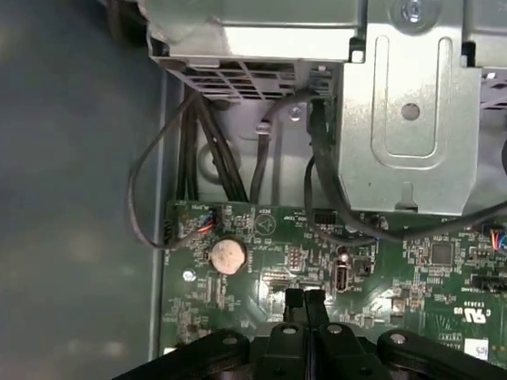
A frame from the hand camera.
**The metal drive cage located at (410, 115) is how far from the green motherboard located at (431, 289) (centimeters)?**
12.5

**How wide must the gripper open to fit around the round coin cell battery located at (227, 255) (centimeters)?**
2.0

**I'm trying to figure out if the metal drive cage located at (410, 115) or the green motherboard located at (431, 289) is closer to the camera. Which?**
metal drive cage

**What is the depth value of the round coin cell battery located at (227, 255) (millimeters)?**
207

